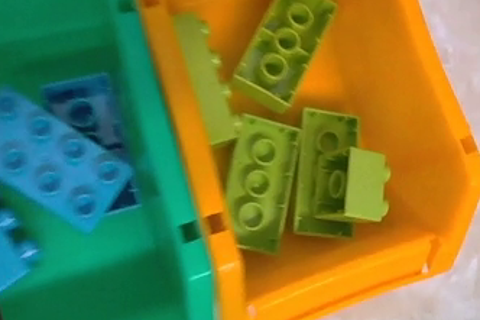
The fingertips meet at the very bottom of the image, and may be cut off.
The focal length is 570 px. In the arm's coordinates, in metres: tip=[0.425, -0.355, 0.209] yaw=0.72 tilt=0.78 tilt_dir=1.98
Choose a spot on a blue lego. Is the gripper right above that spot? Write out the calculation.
Blue lego: at (28, 149)
Where the gripper would land: (177, 279)
Error right in the picture ≈ -0.059 m
Error up in the picture ≈ 0.048 m
Picture right, in the arm's axes = (cos(yaw), sin(yaw)) = (cos(0.72), sin(0.72)) = (0.752, 0.659)
Picture up, in the arm's axes = (-sin(yaw), cos(yaw)) = (-0.659, 0.752)
Move = error right × picture right + error up × picture up = -0.059 × (0.752, 0.659) + 0.048 × (-0.659, 0.752) = (-0.076, -0.003) m
New position = tip + move = (0.425, -0.355) + (-0.076, -0.003) = (0.349, -0.358) m
Length of the move = √((-0.076)² + (-0.003)²) = 0.076 m
Lined up (within 0.02 m)? 0.076 ≥ 0.02, so no
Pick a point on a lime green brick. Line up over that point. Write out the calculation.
Lime green brick: at (220, 122)
Where the gripper would land: (177, 279)
Error right in the picture ≈ 0.020 m
Error up in the picture ≈ 0.067 m
Picture right, in the arm's axes = (cos(yaw), sin(yaw)) = (cos(0.72), sin(0.72)) = (0.752, 0.659)
Picture up, in the arm's axes = (-sin(yaw), cos(yaw)) = (-0.659, 0.752)
Move = error right × picture right + error up × picture up = 0.020 × (0.752, 0.659) + 0.067 × (-0.659, 0.752) = (-0.029, 0.064) m
New position = tip + move = (0.425, -0.355) + (-0.029, 0.064) = (0.396, -0.291) m
Length of the move = √((-0.029)² + 0.064²) = 0.070 m
Already lined up (within 0.02 m)? 0.070 ≥ 0.02, so no
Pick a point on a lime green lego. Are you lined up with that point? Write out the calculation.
Lime green lego: at (278, 55)
Where the gripper would land: (177, 279)
Error right in the picture ≈ 0.050 m
Error up in the picture ≈ 0.106 m
Picture right, in the arm's axes = (cos(yaw), sin(yaw)) = (cos(0.72), sin(0.72)) = (0.752, 0.659)
Picture up, in the arm's axes = (-sin(yaw), cos(yaw)) = (-0.659, 0.752)
Move = error right × picture right + error up × picture up = 0.050 × (0.752, 0.659) + 0.106 × (-0.659, 0.752) = (-0.032, 0.113) m
New position = tip + move = (0.425, -0.355) + (-0.032, 0.113) = (0.393, -0.242) m
Length of the move = √((-0.032)² + 0.113²) = 0.117 m
Lined up (within 0.02 m)? 0.117 ≥ 0.02, so no
